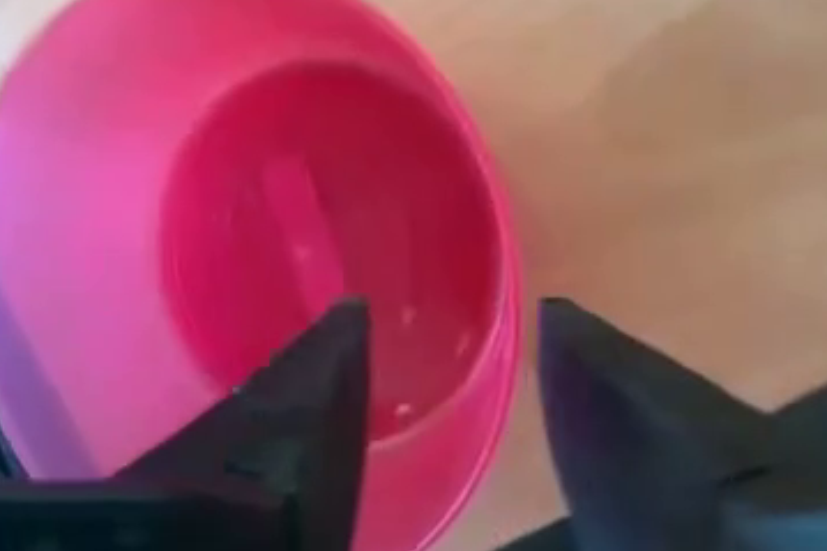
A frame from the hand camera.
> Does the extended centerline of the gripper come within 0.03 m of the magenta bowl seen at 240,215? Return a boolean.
false
